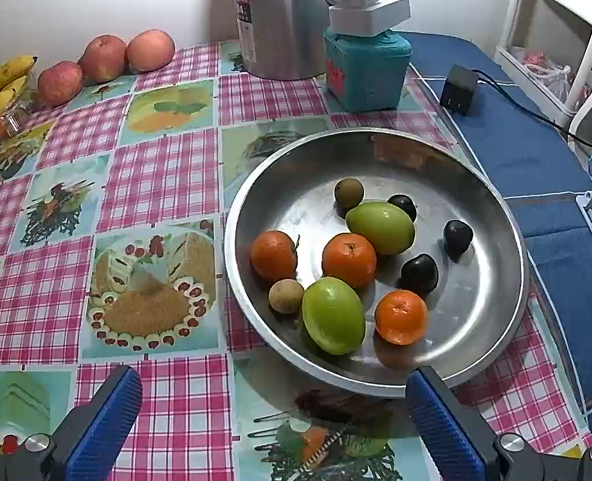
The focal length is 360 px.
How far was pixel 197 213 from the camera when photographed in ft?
0.992

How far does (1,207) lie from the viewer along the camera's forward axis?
326 millimetres

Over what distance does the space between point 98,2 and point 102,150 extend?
11.48 inches

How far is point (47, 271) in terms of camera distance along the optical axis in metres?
0.273

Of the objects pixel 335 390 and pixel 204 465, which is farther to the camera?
pixel 335 390

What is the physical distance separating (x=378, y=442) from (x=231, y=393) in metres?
0.102

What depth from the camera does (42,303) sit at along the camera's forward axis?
25.3 centimetres

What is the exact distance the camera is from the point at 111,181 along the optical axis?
0.331 m

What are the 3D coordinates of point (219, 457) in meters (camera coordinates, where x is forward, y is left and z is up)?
(0.183, 0.045, -0.132)

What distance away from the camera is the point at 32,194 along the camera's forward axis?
33.3cm

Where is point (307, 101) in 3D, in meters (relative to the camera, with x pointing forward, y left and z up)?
(0.395, -0.016, 0.164)

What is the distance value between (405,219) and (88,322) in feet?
0.846

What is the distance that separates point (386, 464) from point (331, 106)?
0.358m

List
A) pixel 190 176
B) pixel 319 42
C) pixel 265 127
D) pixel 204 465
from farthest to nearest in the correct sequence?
pixel 319 42, pixel 265 127, pixel 190 176, pixel 204 465

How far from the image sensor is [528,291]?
21.8 centimetres

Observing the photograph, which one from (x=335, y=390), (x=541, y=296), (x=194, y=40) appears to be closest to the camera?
(x=335, y=390)

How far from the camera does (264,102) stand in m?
0.394

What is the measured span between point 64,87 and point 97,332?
0.413m

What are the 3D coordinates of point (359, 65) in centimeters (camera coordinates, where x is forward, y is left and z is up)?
(32.7, -6.7, 17.9)

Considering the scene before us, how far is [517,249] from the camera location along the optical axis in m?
0.239

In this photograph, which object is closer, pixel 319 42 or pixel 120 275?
pixel 120 275

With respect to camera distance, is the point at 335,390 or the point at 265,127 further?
the point at 265,127

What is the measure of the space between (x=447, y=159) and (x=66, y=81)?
1.730 ft
